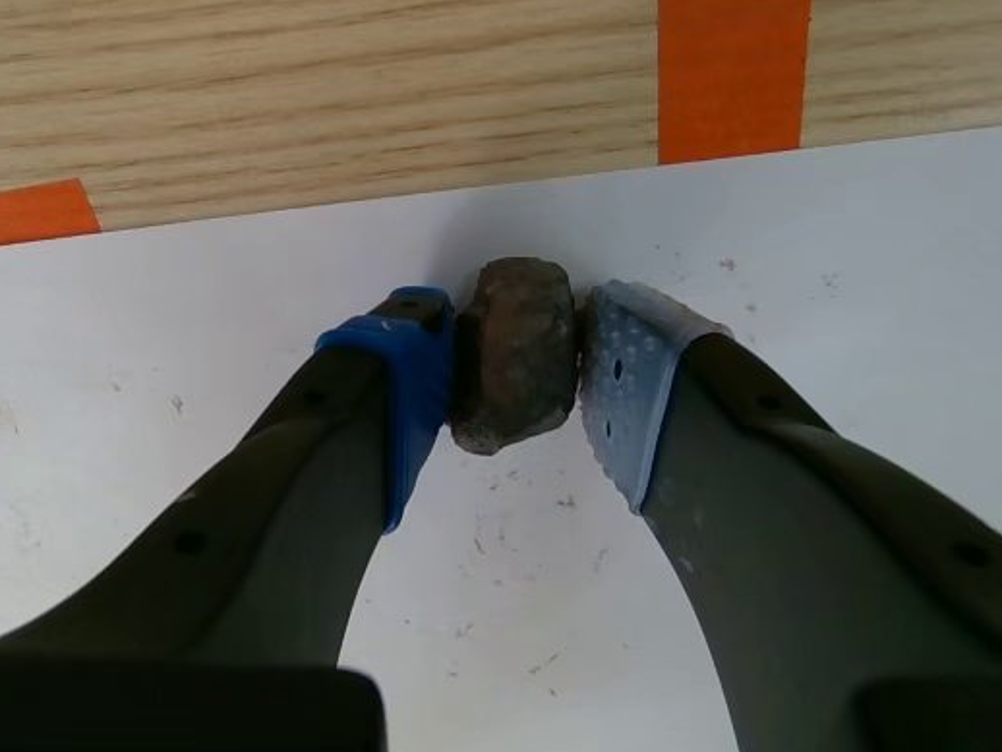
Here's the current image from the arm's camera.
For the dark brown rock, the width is 2.0 cm.
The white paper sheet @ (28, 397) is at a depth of 12.5 cm.
